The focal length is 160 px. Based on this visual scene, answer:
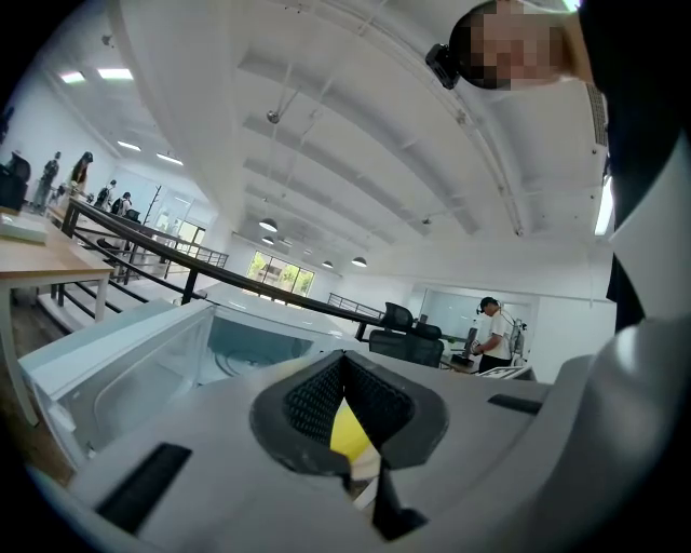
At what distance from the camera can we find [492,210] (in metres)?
2.58

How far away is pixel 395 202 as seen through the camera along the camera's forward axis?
3946 mm

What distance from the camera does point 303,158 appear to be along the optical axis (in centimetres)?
326.7

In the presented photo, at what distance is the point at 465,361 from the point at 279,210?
20.832 feet

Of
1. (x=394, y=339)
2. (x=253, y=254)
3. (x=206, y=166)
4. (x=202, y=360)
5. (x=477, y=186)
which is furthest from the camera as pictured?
(x=253, y=254)

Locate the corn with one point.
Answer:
(349, 432)

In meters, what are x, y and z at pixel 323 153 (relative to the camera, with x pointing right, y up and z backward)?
(-0.480, 2.657, -3.119)

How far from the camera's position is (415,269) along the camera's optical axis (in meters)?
4.76

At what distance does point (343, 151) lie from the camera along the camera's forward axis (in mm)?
2897

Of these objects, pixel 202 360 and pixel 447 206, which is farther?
pixel 447 206

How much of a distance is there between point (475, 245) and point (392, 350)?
4146 millimetres

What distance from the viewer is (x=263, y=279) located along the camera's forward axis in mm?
5724

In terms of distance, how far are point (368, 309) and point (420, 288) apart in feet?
5.95

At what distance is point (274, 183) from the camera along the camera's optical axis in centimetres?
419.5

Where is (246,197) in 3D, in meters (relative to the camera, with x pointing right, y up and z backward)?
(-3.495, 2.736, -4.984)

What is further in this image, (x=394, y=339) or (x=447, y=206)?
(x=447, y=206)

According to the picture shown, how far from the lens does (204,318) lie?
0.29 m

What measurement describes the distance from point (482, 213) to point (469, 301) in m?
2.57
